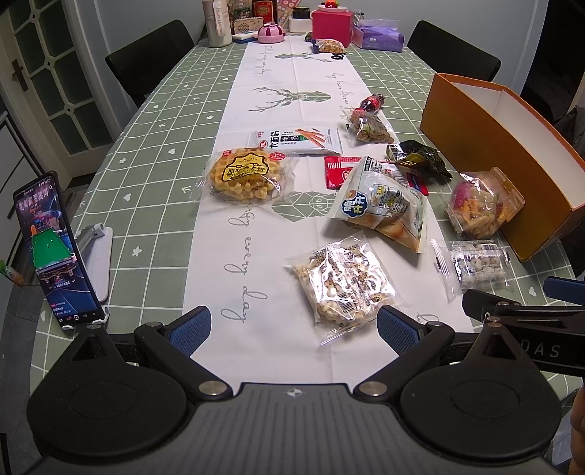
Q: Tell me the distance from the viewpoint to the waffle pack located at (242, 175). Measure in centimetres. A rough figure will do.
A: About 31 cm.
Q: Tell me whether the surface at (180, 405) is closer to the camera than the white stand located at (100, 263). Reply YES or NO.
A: YES
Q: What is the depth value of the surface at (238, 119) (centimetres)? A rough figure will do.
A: Close to 44 cm.
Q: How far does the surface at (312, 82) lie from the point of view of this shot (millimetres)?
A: Approximately 522 mm.
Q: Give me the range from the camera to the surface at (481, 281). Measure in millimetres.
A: Depth: 255 mm.
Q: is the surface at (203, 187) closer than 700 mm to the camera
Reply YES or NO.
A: YES
